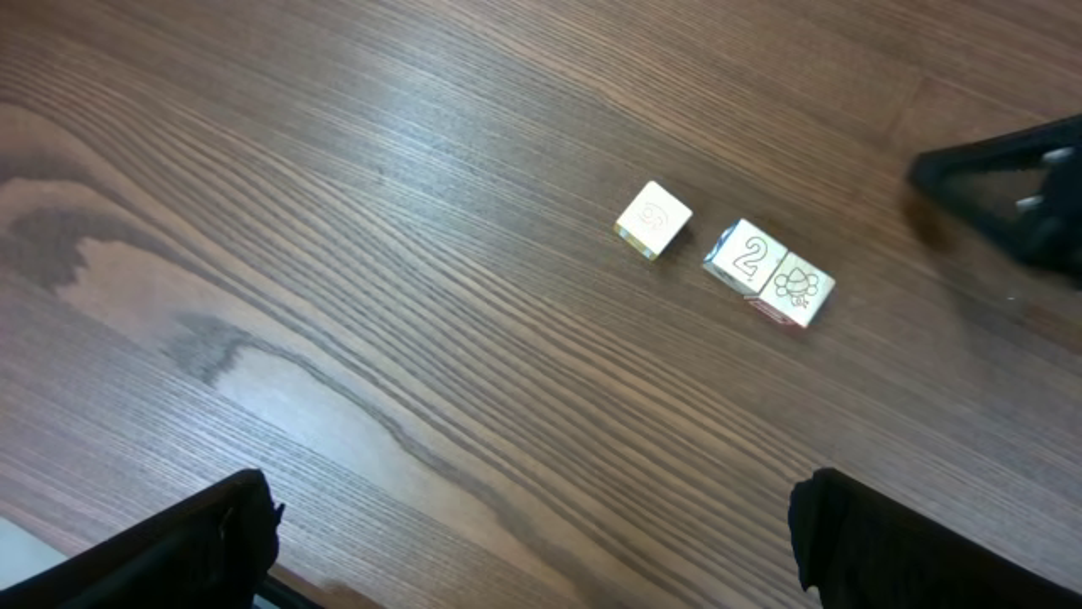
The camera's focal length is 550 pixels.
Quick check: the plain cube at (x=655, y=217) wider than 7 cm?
no
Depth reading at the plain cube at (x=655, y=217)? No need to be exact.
approximately 30 cm
